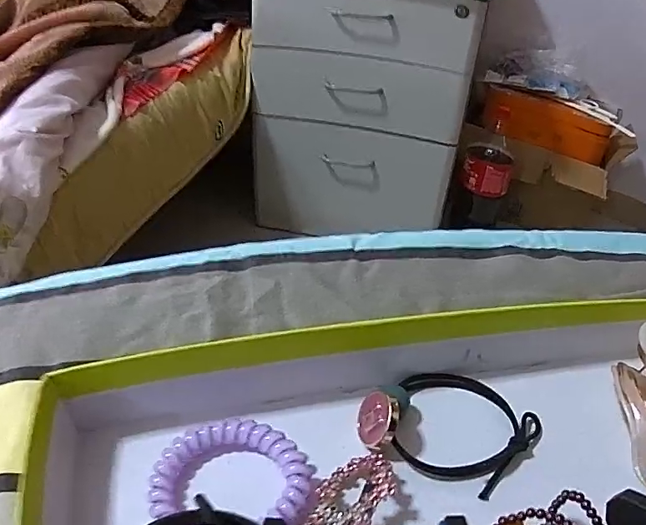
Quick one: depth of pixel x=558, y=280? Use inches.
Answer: 10.0 in.
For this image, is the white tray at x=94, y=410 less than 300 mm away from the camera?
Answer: Yes.
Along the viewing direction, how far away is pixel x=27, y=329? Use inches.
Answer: 8.4 in.
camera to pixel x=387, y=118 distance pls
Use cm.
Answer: 90.6 cm.
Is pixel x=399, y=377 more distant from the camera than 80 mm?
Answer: Yes.
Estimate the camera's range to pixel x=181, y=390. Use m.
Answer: 0.171 m.
